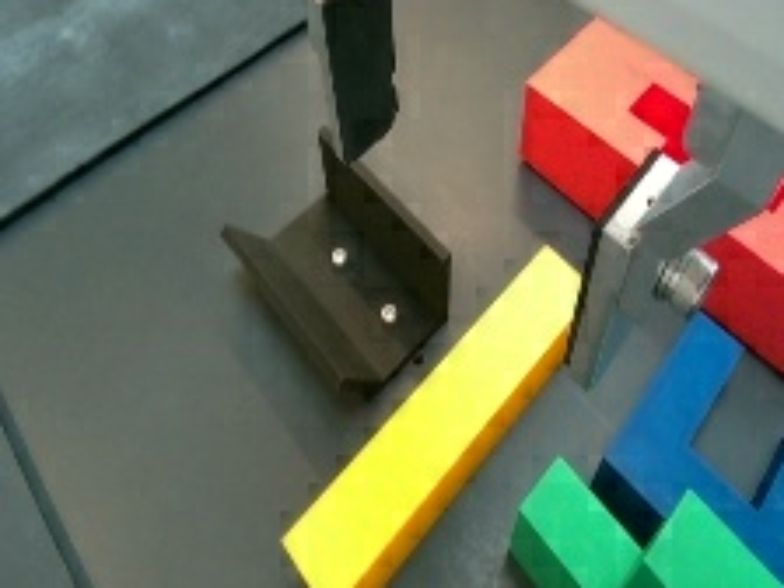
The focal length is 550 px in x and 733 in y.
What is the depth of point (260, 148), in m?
0.43
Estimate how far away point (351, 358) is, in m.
0.32
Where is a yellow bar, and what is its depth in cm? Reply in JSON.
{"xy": [355, 537], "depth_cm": 25.9}
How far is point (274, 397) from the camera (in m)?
0.33
